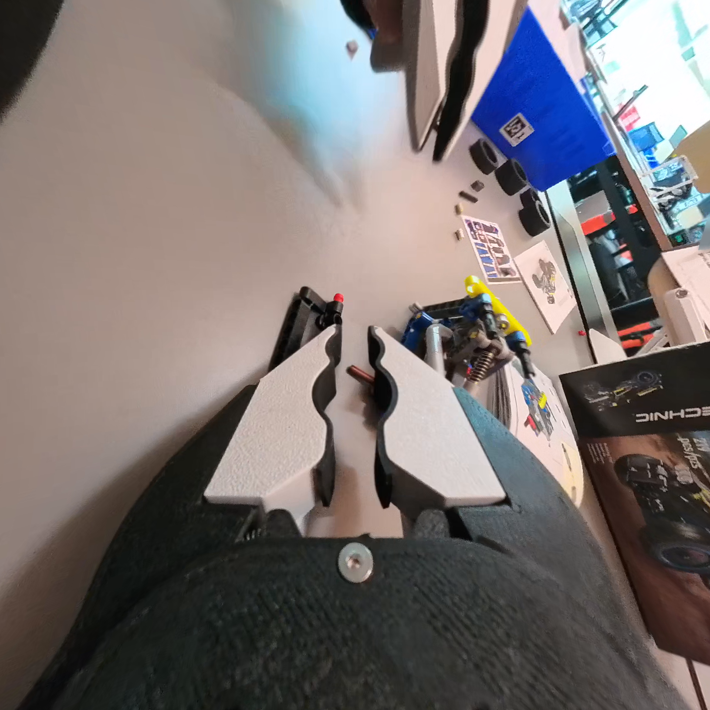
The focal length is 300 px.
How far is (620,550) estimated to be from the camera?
28.7 centimetres

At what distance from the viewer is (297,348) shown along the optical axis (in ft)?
0.489

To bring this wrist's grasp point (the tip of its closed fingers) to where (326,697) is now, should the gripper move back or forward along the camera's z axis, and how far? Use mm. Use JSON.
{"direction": "back", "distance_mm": 115}

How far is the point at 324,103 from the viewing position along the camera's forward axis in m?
0.227

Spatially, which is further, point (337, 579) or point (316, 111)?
point (316, 111)

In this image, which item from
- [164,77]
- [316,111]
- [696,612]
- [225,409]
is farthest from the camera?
[696,612]

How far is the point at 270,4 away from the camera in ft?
0.734

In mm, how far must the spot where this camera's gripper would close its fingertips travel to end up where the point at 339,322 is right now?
13

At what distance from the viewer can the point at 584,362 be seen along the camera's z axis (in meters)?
0.398

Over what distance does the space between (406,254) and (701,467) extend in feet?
0.974

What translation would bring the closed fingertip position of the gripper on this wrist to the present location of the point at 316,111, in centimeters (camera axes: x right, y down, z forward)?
(-2.8, -16.5, 6.6)

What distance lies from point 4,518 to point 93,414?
3.2 centimetres

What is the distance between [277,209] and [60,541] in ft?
0.548

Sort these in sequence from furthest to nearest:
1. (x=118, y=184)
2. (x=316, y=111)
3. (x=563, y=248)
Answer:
(x=563, y=248), (x=316, y=111), (x=118, y=184)

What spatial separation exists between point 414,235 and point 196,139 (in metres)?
0.162

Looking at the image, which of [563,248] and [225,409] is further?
[563,248]

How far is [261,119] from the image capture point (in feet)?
0.604

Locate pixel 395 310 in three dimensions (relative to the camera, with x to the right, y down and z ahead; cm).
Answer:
(2.8, -3.1, 20.6)

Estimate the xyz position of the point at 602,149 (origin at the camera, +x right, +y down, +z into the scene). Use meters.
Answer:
(0.365, -0.303, 0.439)

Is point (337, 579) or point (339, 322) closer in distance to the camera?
point (337, 579)

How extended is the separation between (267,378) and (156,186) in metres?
0.110

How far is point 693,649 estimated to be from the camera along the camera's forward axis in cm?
25.1

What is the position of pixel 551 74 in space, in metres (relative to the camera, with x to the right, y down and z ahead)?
(0.239, -0.342, 0.363)

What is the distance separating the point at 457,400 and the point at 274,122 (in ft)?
0.681

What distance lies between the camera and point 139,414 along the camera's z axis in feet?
0.350

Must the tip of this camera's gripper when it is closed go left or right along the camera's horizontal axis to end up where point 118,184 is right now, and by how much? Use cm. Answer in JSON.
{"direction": "left", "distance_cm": 9.9}

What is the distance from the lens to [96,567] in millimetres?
90
